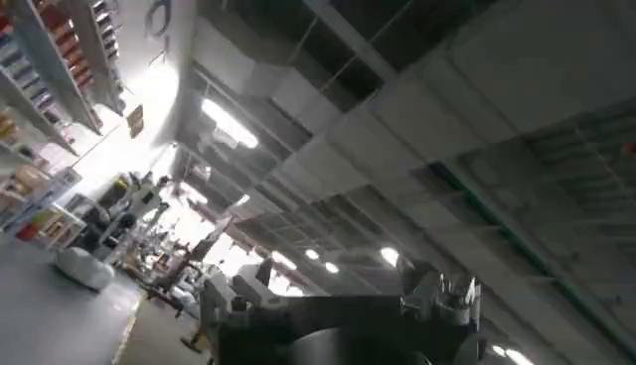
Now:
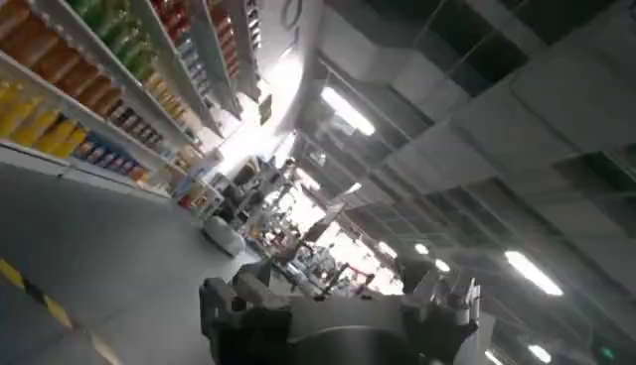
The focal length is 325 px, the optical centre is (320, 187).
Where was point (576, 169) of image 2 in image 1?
[427, 175]
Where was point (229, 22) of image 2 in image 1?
[71, 27]
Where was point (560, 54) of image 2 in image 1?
[404, 81]
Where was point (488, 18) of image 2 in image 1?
[349, 45]
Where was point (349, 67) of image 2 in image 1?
[227, 80]
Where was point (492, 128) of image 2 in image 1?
[360, 142]
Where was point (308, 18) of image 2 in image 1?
[180, 27]
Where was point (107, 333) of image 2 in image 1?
out of view
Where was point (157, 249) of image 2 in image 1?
out of view
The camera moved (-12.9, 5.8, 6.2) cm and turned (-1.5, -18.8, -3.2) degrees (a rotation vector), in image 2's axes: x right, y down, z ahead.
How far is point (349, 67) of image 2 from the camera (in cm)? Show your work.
Same point in image 1: (227, 80)
Lens distortion: small
Corrected for the turn = (227, 80) rotated by (1.5, 18.8, 3.2) degrees = (342, 72)
Parallax in x = 342 - 349 = -7 px, too small to triangulate
Depth by eye ≈ 560.1 cm
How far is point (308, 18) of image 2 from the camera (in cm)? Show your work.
Same point in image 1: (180, 27)
Lens distortion: small
Corrected for the turn = (180, 27) rotated by (1.5, 18.8, 3.2) degrees = (302, 25)
Parallax in y = 25 - 18 = 7 px, too small to triangulate
Depth by eye ≈ 466.0 cm
